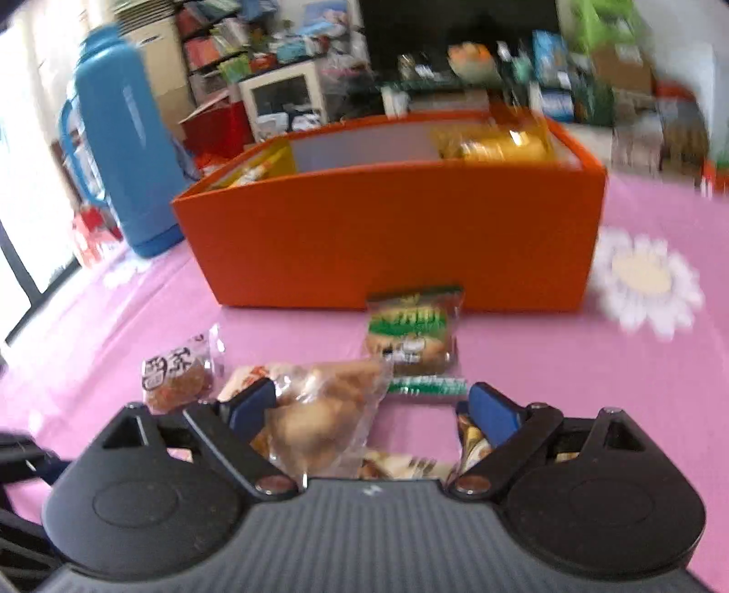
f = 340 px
nearer to lens (the spot at pixel column 630, row 110 / the green-labelled packet at column 413, row 333) ... the green-labelled packet at column 413, row 333
measured depth of the spot at pixel column 258, row 199 ... 0.195 m
Euclidean distance the green-labelled packet at column 413, row 333 to the spot at pixel column 449, row 376 ... 0.032 m
range to the spot at pixel column 394, row 245 ... 0.197 m
